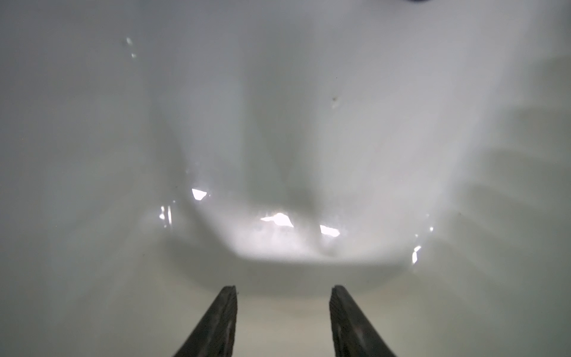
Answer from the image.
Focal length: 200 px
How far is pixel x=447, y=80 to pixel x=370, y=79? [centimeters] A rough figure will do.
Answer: As the crow flies, pixel x=447, y=80 to pixel x=370, y=79 is 3 cm.
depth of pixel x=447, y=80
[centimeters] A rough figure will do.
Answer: Pixel x=447, y=80 is at a depth of 8 cm.
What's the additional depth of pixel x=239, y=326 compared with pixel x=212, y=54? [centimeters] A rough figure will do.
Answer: The depth of pixel x=239, y=326 exceeds that of pixel x=212, y=54 by 6 cm.
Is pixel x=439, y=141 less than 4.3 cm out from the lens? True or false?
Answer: false
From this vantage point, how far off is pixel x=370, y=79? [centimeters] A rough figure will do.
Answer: The depth at pixel x=370, y=79 is 8 cm.
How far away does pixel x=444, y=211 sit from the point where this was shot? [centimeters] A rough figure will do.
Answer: The distance between the camera and pixel x=444, y=211 comes out to 10 cm.
